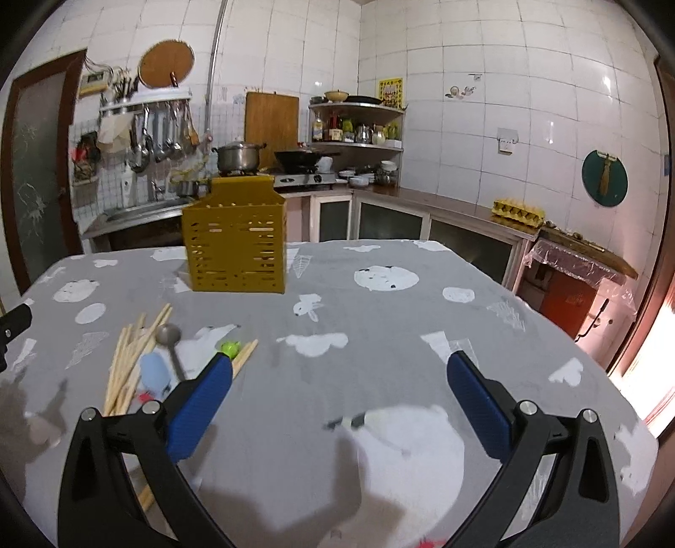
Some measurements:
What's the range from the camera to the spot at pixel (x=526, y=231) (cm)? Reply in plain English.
The estimated depth of the spot at pixel (x=526, y=231) from the camera is 95.7 cm.
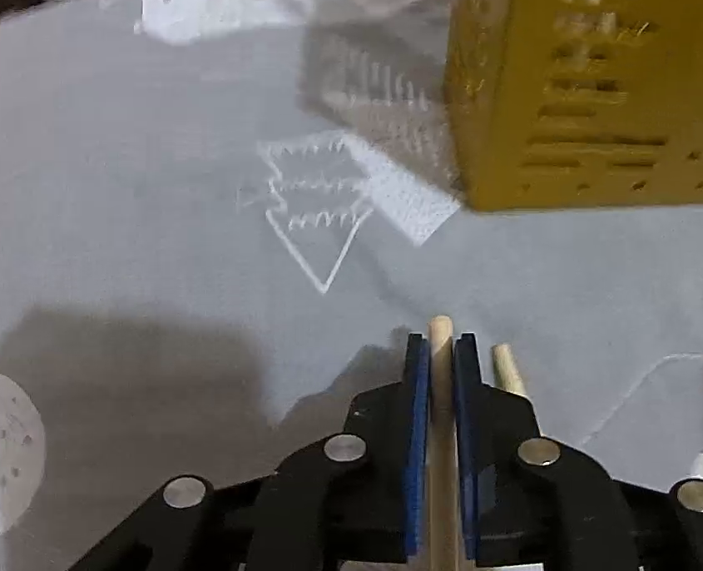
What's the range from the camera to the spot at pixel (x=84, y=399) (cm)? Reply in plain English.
The estimated depth of the spot at pixel (x=84, y=399) from the camera is 14.0 cm.
